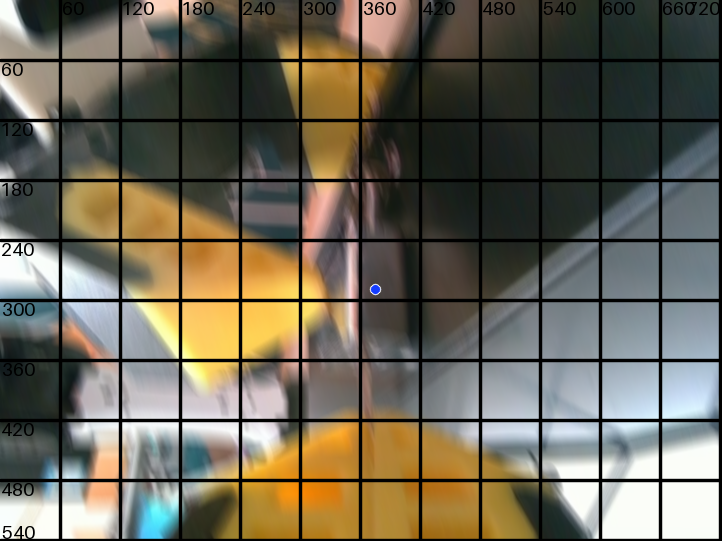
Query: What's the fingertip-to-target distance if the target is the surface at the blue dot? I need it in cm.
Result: 3.4cm.
